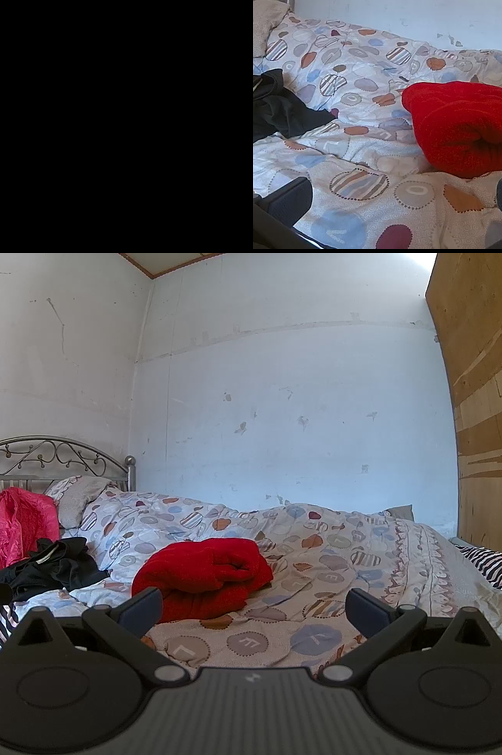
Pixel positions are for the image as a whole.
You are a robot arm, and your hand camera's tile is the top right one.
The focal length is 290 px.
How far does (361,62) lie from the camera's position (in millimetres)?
775

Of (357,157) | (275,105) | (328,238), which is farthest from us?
(275,105)

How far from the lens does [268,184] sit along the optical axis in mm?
390

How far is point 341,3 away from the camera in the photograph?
5.914 ft

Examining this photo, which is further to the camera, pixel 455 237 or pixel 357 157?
pixel 357 157

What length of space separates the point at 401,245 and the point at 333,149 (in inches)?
8.92

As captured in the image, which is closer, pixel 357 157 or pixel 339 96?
pixel 357 157

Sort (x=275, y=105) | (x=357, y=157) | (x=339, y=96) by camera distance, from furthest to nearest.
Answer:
(x=339, y=96) → (x=275, y=105) → (x=357, y=157)

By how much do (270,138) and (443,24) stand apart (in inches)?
55.80

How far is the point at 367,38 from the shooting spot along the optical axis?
953 millimetres

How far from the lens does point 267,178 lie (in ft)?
1.30

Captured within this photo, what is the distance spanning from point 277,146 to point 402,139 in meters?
0.22

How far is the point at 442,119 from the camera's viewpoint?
0.41 metres

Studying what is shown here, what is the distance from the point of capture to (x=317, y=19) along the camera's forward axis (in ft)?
3.40

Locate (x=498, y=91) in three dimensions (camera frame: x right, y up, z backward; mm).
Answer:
(245, 66, -544)

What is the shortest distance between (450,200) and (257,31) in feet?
2.70

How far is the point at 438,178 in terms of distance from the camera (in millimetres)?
375

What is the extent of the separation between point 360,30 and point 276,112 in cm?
55.5

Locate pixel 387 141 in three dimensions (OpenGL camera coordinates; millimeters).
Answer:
(17, -28, -470)

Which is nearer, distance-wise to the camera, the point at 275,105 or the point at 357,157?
the point at 357,157

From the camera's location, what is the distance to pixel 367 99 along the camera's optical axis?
665mm

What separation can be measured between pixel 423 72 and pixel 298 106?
38.0 cm

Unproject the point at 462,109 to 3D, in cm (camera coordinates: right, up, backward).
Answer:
(12.2, 2.1, -40.0)
